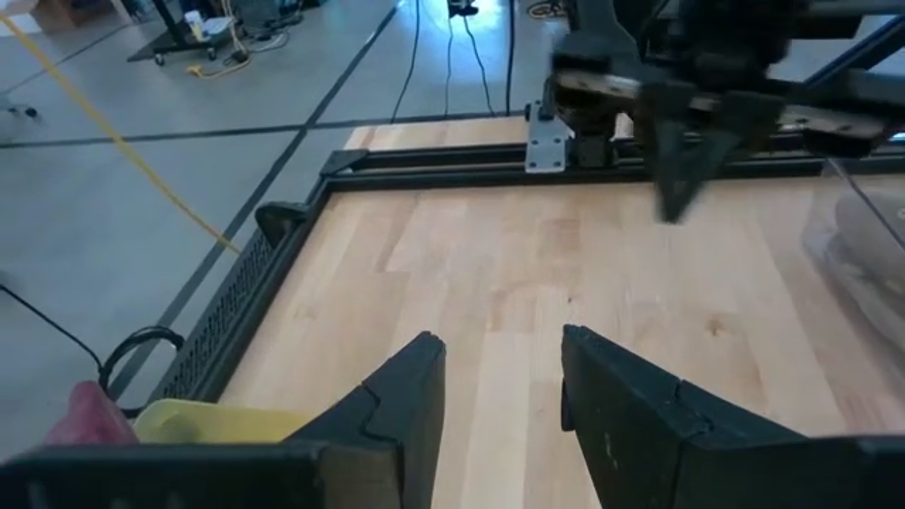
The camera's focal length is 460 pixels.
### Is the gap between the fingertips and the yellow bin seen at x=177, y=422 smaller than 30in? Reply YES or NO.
YES

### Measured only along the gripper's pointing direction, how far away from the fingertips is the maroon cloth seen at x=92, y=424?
~11.7cm

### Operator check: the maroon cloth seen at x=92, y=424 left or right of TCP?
left

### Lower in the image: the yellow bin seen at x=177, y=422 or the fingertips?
the yellow bin seen at x=177, y=422

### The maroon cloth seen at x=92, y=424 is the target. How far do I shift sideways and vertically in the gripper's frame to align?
left 22.2cm; down 12.5cm

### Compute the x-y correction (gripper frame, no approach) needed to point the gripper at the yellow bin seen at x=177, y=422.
left 24.3cm; down 20.1cm

